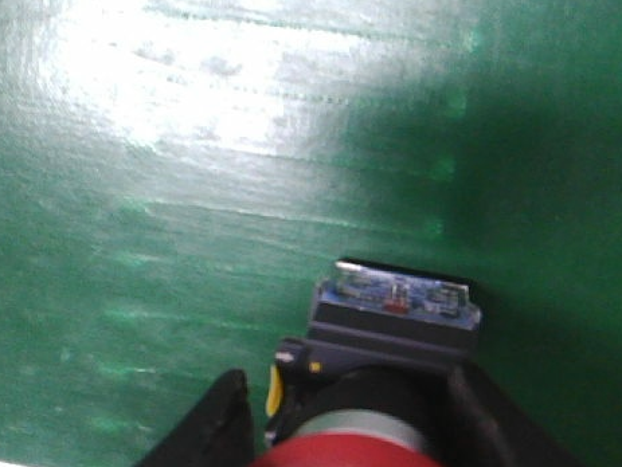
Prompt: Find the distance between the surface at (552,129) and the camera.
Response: approximately 153 millimetres

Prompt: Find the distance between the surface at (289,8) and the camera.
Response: approximately 155 millimetres

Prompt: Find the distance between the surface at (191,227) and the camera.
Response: approximately 165 millimetres

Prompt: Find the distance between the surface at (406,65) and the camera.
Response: approximately 154 millimetres

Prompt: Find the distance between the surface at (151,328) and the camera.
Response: approximately 170 millimetres

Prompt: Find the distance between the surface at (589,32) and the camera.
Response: approximately 149 millimetres

